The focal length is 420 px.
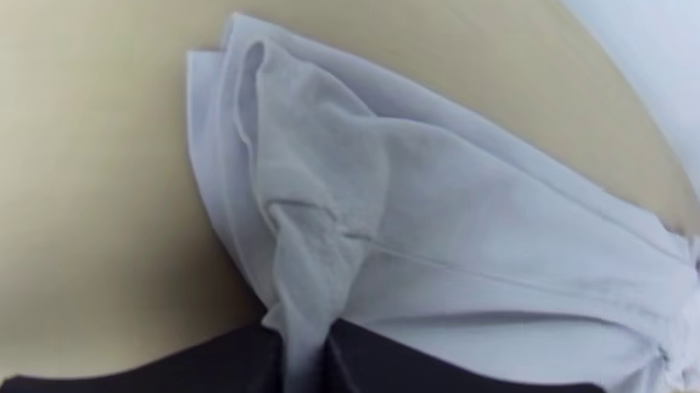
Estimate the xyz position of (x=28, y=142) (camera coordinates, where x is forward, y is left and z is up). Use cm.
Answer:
(8.5, 8.2, 1.5)

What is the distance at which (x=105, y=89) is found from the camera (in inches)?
3.90

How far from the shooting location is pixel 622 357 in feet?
0.76

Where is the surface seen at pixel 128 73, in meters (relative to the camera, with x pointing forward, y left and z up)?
(0.104, 0.061, 0.036)

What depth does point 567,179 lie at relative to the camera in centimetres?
21.6

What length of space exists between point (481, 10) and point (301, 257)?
0.18m

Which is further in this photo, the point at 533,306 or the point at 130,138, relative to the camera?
the point at 533,306

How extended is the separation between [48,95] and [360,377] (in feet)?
0.34

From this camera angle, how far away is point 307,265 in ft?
0.37

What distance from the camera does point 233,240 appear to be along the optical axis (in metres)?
0.11

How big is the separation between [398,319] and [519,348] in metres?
0.08

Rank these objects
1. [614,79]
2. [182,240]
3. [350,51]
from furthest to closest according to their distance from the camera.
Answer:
[614,79] → [350,51] → [182,240]

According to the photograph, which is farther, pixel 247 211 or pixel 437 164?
pixel 437 164

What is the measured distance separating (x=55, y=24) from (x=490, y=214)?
0.17m

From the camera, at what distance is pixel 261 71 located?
124 mm

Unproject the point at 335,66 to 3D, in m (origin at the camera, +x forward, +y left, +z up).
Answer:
(0.143, 0.004, 0.046)

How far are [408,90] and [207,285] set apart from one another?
105 mm

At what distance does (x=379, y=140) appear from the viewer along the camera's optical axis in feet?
0.47

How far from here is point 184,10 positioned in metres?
0.12

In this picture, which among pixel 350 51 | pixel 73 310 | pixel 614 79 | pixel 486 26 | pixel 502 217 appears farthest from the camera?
pixel 614 79

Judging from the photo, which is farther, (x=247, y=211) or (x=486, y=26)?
(x=486, y=26)

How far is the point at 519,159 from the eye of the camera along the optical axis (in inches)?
7.65

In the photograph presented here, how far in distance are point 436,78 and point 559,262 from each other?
11.3 centimetres
